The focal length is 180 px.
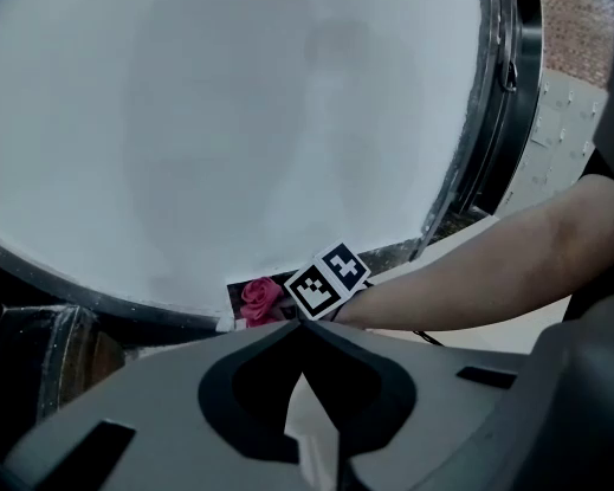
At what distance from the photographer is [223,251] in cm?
27.8

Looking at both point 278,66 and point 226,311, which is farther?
point 226,311

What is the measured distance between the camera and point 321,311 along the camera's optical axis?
21.7cm

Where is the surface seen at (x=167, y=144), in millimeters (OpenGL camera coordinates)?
(-162, 112, -153)

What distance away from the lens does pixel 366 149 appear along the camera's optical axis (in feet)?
0.911

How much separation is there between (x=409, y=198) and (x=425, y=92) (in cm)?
25.2

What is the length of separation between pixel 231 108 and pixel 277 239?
215mm

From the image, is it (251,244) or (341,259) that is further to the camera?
(251,244)

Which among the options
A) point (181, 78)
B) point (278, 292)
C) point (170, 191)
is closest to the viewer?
point (181, 78)

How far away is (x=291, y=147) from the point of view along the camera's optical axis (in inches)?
8.87

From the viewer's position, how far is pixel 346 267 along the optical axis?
0.739ft

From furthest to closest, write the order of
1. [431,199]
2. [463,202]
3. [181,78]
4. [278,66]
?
[463,202]
[431,199]
[278,66]
[181,78]

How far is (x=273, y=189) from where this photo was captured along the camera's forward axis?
0.255 meters

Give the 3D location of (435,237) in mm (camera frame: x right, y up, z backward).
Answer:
(667, 29, -814)

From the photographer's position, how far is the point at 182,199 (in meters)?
0.203

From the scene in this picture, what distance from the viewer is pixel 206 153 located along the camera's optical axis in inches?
7.21

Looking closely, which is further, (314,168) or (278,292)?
(278,292)

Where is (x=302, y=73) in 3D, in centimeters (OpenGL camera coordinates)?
(-0.5, 21.0, -16.2)

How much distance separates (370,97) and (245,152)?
0.213 m

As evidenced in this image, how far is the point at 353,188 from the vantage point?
32.0 centimetres

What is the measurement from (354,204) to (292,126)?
0.196 meters

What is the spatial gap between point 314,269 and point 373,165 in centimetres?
23.2

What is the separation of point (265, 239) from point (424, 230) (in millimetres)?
526
